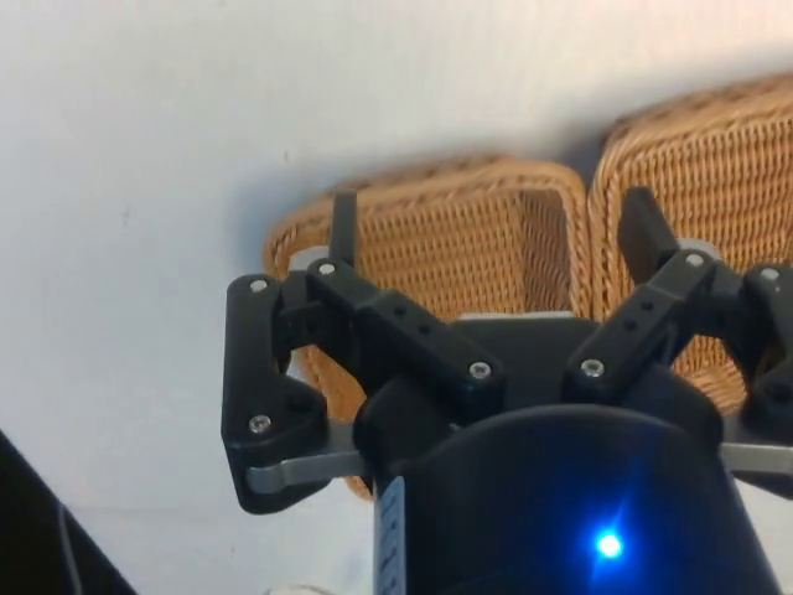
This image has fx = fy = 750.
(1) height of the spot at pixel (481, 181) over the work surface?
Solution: 6.3 centimeters
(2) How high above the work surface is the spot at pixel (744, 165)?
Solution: 1.5 centimeters
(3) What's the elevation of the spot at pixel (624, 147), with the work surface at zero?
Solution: 6.7 centimeters
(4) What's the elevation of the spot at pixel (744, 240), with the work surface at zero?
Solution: 1.5 centimeters
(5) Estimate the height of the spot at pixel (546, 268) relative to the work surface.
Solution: 3.6 centimeters
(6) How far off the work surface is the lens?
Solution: 42.1 centimeters
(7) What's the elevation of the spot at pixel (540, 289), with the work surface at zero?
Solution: 2.8 centimeters
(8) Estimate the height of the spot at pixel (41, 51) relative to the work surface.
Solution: 0.0 centimeters
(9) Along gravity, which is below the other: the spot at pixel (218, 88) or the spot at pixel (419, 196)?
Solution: The spot at pixel (218, 88)
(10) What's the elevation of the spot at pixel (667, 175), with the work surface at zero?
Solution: 1.6 centimeters
